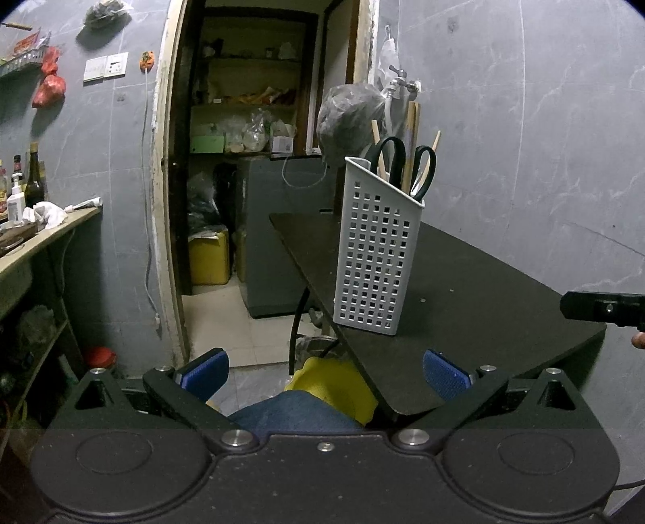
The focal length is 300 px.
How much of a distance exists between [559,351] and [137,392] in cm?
45.5

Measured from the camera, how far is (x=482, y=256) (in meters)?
0.683

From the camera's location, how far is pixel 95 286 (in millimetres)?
962

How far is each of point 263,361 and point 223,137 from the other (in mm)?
1589

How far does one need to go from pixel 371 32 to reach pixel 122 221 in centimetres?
121.9

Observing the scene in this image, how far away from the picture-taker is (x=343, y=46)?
1.452 meters

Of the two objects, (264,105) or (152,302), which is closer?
(152,302)

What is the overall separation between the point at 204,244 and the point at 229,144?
0.815 meters

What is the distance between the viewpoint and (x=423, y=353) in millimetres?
310

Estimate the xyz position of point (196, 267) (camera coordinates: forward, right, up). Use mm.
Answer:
(1942, -845, 103)

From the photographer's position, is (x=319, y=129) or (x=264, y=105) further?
(x=264, y=105)

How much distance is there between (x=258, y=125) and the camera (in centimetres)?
208.7

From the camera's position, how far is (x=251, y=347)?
148.8 centimetres

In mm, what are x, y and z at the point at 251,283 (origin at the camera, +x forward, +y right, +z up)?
(1639, -380, -5)

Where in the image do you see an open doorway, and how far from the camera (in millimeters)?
(249, 161), 1374 millimeters

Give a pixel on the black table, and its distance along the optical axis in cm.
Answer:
(476, 306), 42.6 cm

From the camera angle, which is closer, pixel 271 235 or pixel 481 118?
pixel 481 118

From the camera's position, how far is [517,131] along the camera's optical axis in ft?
1.830

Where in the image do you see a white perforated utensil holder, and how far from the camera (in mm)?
(376,245), 301 mm

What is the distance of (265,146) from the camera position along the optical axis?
7.123 ft
